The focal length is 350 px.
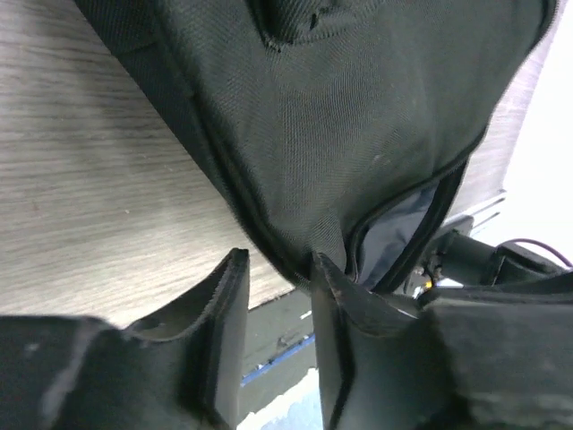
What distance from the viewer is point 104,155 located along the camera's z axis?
13.5 centimetres

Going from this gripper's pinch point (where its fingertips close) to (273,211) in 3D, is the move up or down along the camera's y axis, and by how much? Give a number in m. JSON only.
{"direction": "up", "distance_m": 0.020}

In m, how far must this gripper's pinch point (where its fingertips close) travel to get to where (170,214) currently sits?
0.058

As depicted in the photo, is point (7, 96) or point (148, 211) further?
point (148, 211)

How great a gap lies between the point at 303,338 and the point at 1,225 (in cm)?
23.5

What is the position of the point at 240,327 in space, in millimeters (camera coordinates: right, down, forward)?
(-13, 31, 99)

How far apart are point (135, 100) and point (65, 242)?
6.2cm

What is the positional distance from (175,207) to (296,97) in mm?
76

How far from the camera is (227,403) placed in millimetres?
83

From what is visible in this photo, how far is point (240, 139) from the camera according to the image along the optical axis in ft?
0.392

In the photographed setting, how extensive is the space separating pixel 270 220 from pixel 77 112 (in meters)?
0.081

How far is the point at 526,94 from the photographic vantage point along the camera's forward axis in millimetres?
560

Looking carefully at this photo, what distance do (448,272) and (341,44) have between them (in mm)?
393

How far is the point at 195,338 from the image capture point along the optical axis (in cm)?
6.1

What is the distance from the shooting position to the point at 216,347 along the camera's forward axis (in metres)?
0.067

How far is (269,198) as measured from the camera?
140 millimetres

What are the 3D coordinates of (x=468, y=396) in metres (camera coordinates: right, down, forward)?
(0.016, 0.015, 0.030)

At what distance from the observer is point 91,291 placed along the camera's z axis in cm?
15.1

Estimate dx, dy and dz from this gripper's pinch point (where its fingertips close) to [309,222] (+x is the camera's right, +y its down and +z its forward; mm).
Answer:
(14, -16, 16)

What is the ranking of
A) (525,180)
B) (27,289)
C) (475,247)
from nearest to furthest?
(27,289)
(475,247)
(525,180)

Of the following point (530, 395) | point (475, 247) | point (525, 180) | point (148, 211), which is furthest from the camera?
point (525, 180)

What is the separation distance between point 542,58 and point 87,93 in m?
0.677

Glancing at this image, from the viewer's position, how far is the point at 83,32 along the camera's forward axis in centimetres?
11.7

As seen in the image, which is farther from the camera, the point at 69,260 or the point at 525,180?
the point at 525,180

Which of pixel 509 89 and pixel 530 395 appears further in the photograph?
pixel 509 89

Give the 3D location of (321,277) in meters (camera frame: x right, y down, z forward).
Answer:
(0.011, 0.019, 0.114)

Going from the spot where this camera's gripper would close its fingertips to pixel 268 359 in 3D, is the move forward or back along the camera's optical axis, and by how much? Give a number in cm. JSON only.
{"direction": "forward", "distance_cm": 12.2}
